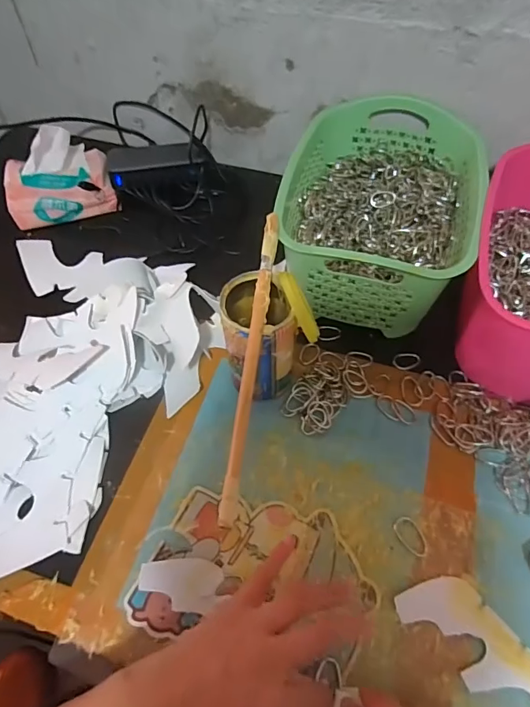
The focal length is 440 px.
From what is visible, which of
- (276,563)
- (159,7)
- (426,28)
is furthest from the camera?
(159,7)

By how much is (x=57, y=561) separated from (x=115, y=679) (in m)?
0.13

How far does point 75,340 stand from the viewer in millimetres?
473

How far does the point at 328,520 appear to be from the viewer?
383 millimetres

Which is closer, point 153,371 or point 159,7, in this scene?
point 153,371

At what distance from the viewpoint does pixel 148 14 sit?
54.1cm

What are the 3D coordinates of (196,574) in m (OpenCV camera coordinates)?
(-0.054, 0.174, 0.348)

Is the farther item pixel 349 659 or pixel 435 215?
pixel 435 215

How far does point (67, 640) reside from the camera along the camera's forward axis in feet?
1.12

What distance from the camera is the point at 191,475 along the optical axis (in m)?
0.40

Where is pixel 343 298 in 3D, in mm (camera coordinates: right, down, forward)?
(79, -54, 441)

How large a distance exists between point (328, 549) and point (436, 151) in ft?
1.54

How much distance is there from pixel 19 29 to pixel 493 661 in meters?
0.89

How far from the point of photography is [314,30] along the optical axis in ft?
1.64

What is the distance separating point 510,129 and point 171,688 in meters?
0.62

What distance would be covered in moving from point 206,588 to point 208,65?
23.32 inches

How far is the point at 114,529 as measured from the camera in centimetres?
38.6

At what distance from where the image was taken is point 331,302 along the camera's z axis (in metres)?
0.46

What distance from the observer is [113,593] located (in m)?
0.36

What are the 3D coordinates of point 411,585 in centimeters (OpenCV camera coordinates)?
(11.7, 18.5, 35.2)

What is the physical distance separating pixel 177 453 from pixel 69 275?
0.888 ft

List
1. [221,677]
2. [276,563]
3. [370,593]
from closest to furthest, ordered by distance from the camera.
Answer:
[221,677]
[276,563]
[370,593]

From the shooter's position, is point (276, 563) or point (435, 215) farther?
point (435, 215)
